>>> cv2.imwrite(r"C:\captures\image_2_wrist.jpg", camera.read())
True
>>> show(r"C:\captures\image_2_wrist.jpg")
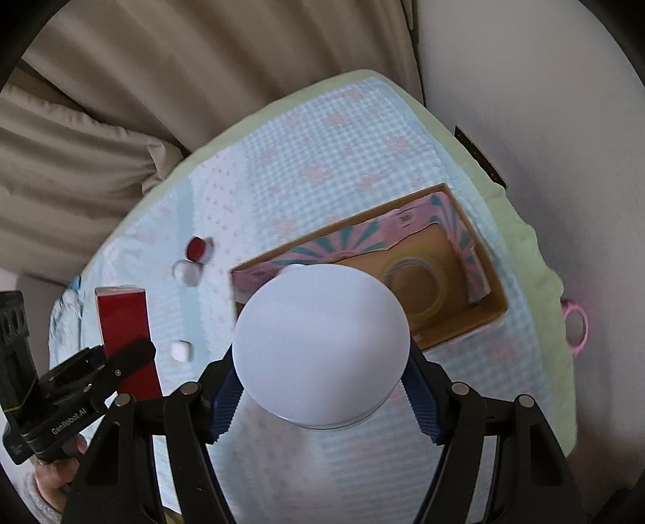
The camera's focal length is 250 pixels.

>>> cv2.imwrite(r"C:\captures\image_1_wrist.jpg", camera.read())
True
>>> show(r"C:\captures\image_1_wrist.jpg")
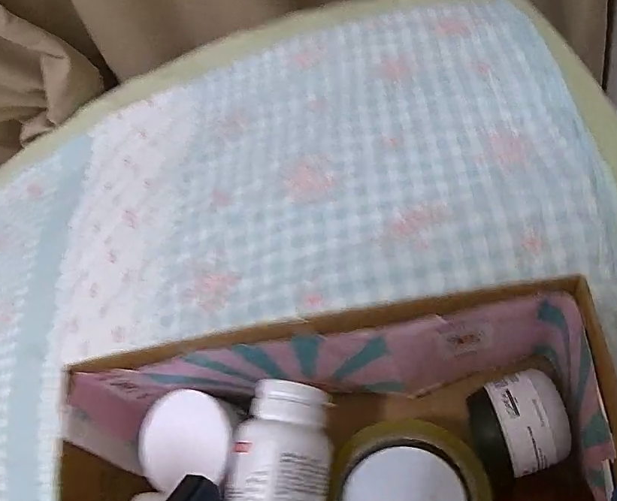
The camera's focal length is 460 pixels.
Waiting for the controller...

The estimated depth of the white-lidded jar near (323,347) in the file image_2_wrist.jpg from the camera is 8.5 cm.
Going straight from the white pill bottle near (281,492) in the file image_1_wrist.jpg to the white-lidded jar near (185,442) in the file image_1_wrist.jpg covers 8.3 cm.
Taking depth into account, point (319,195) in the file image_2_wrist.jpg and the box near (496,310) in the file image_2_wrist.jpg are 33.4 cm apart.
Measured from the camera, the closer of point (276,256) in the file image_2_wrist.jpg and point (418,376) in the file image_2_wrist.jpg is point (418,376) in the file image_2_wrist.jpg.
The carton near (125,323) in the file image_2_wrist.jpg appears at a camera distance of 15.1 cm.
